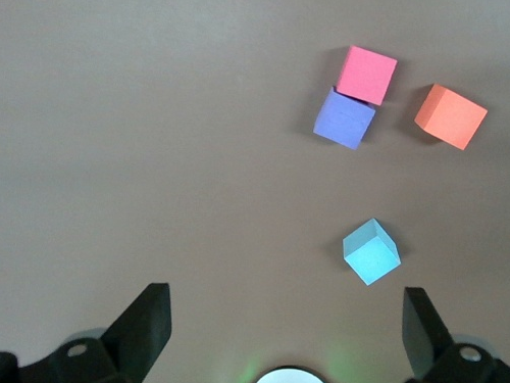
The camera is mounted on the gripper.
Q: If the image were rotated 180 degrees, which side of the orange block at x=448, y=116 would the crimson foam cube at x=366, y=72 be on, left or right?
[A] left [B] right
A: B
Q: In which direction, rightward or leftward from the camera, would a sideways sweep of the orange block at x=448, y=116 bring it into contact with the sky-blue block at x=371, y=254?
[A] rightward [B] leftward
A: B
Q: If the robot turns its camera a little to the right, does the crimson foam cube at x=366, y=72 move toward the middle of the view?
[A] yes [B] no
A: A
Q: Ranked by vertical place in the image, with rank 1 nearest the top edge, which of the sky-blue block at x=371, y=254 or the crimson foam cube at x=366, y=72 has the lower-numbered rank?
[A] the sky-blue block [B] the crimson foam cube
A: B
